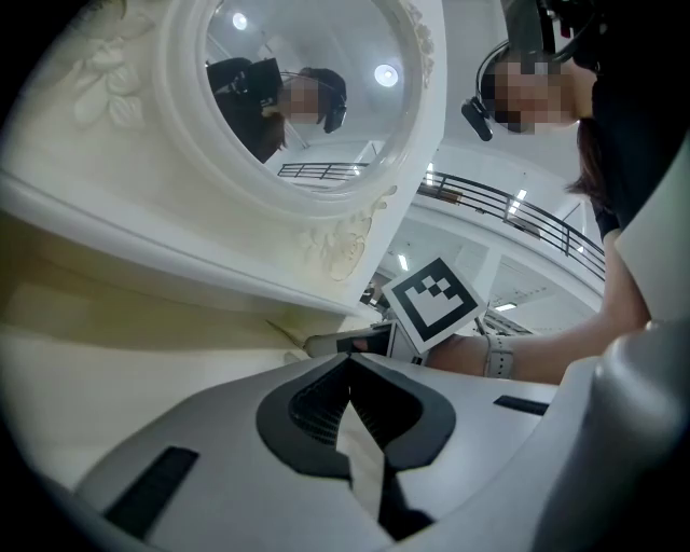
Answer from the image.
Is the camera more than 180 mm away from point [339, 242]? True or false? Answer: True
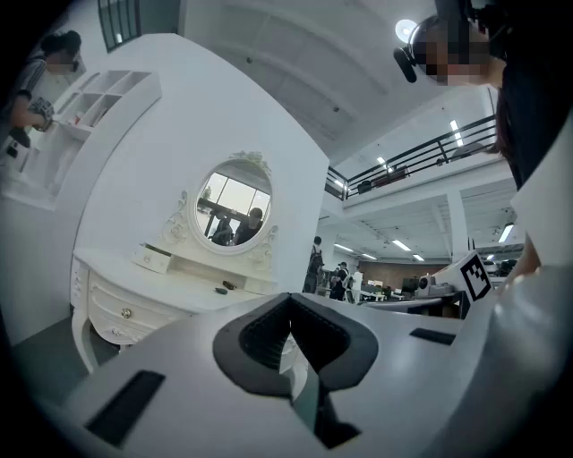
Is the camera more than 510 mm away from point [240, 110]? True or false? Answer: True
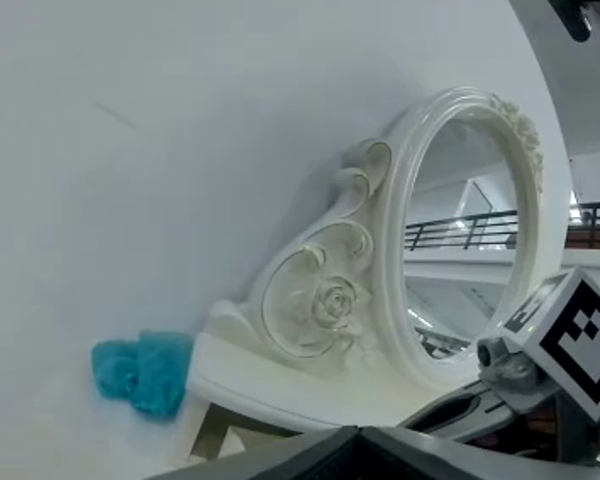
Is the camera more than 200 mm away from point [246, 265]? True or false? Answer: True
